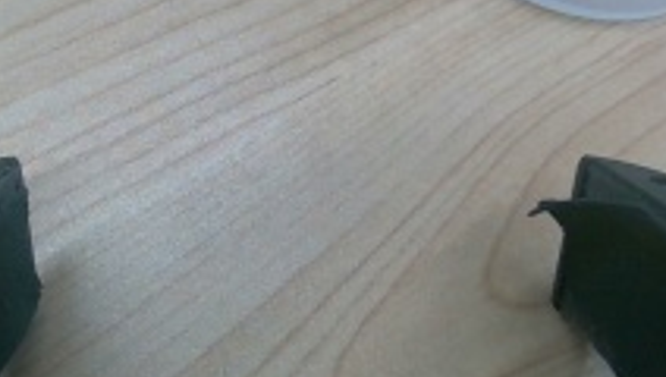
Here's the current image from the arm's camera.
### Report the depth value at point (353, 26). (in cm) Digits only.
13

### Give me the depth of point (171, 306). (in cm) Digits only.
10

### Which is nearer in depth, point (243, 105) or point (639, 262)?
point (639, 262)

### I want to know how far point (237, 73) is from the camera. (in cm) Digits only.
12

### Let me know the depth of point (98, 105). (in cm) Digits only.
11

### what's the real distance point (243, 105) to point (249, 20)
(in cm) Digits only.
2

### Find the distance between point (249, 20) and the camera. (in cm) Digits only.
13

